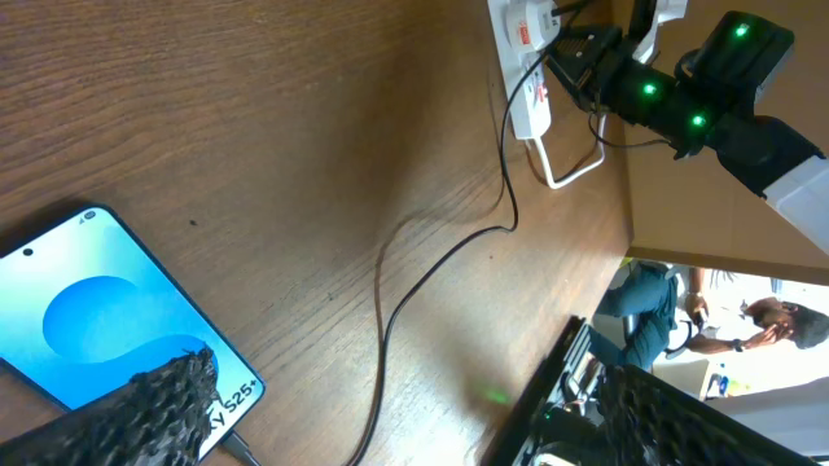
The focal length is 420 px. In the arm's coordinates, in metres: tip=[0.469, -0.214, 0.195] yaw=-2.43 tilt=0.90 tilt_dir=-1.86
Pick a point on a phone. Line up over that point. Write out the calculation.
Phone: pixel (101, 317)
Where the gripper would land: (153, 287)
Error right in the image ≈ -0.023 m
Error up in the image ≈ -0.013 m
Image right, in the arm's axes = (cos(yaw), sin(yaw)) = (cos(-2.43), sin(-2.43)) = (-0.757, -0.653)
Image up, in the arm's axes = (-sin(yaw), cos(yaw)) = (0.653, -0.757)
Move = error right · image right + error up · image up = -0.023 · (-0.757, -0.653) + (-0.013) · (0.653, -0.757) = (0.009, 0.025) m
New position = tip + move = (0.469, -0.214) + (0.009, 0.025) = (0.478, -0.189) m
Length of the move = √(0.009² + 0.025²) = 0.027 m
Lined up before moving (within 0.02 m)? 0.027 ≥ 0.02, so no
